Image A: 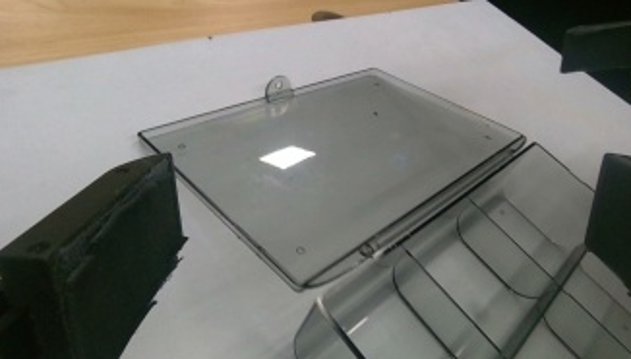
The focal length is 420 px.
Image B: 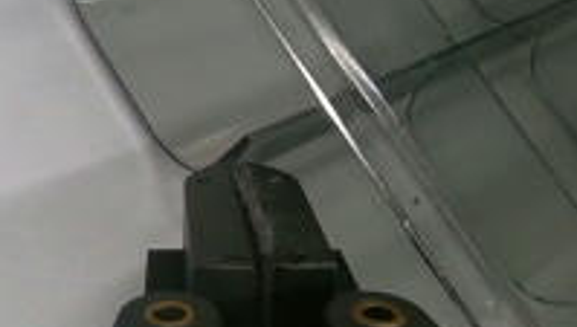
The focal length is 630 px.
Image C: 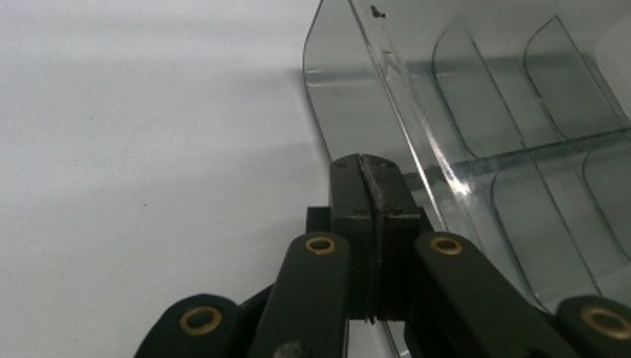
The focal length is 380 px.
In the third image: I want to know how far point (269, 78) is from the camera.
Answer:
19.7 cm or so.
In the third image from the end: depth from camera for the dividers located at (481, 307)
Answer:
21.0 cm.
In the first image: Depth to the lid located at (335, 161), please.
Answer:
About 24.9 cm from the camera.
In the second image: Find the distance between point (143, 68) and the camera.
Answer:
Maybe 12.9 cm.
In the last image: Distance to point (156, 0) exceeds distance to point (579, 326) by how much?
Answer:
Just about 14.0 cm.
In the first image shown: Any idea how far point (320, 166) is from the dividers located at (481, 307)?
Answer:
Looks like 11.3 cm.
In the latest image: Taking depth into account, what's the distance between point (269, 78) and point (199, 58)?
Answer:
Roughly 3.6 cm in a straight line.
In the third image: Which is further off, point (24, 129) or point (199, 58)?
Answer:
Point (199, 58) is the more distant one.
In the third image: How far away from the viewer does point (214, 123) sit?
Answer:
Looks like 17.9 cm.
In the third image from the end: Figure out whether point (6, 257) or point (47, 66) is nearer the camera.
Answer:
The nearer one is point (6, 257).
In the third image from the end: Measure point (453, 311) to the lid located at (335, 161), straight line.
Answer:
Roughly 10.3 cm.
